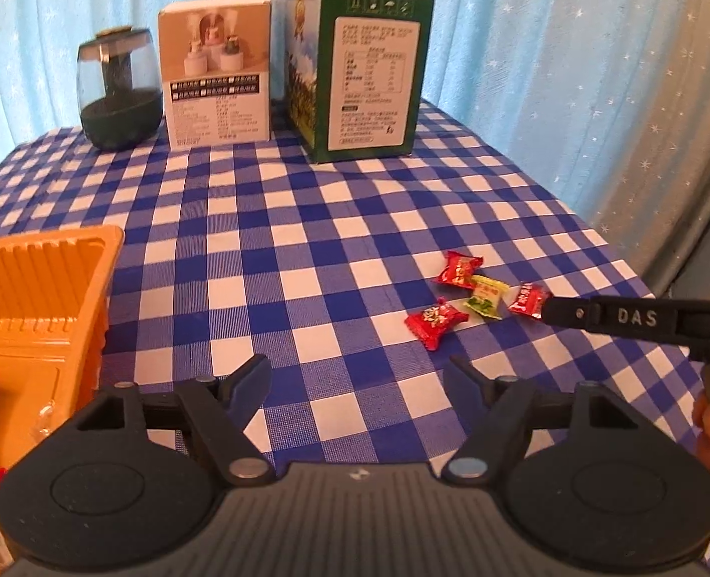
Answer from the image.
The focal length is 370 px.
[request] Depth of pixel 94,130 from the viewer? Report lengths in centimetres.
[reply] 37.5
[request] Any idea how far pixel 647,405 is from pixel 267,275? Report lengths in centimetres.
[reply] 32.0
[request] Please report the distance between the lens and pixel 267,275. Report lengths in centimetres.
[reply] 27.8
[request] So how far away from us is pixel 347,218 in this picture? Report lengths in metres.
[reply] 0.335
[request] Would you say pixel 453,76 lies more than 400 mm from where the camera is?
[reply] Yep
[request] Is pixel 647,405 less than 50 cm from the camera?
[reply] Yep
